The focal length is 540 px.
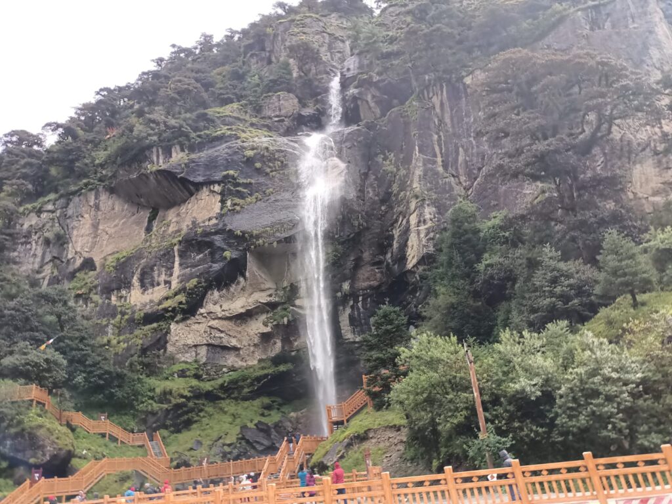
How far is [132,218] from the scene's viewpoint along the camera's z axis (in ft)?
122

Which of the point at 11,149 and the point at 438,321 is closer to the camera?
the point at 438,321

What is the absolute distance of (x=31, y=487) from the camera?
16391 millimetres

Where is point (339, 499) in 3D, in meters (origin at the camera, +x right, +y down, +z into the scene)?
(0.06, 4.44, 9.64)

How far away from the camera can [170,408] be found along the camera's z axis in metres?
27.5

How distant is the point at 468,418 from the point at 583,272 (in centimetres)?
782

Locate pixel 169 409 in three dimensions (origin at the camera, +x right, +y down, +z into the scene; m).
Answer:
(-8.51, 8.08, 27.44)

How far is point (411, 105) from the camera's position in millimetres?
34250

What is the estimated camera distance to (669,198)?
2125 cm

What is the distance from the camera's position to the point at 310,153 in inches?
1459

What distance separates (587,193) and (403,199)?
1113 cm

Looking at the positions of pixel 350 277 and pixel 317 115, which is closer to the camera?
pixel 350 277

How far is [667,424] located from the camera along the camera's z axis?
11.8 meters

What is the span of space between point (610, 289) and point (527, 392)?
5811mm

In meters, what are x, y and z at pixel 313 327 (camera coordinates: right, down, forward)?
(-1.30, 4.37, 30.89)

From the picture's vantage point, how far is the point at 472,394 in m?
15.0

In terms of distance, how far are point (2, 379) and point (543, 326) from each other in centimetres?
2053

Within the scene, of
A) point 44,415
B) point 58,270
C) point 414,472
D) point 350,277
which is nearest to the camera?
point 414,472

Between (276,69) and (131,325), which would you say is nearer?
(131,325)

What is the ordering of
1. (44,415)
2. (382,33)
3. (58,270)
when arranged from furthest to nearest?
1. (382,33)
2. (58,270)
3. (44,415)

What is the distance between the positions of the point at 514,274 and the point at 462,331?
10.1 ft

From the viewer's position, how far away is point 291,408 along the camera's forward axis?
100 feet

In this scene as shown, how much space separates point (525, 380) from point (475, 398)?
1411 mm
